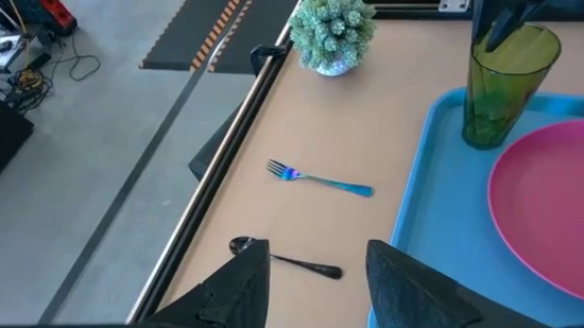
If every pixel's y were replaced by height minus y, which side would the cup land on, right or left? right
If an object at the centre and the cup were listed from right to left, would the cup be listed after or before the centre object? before
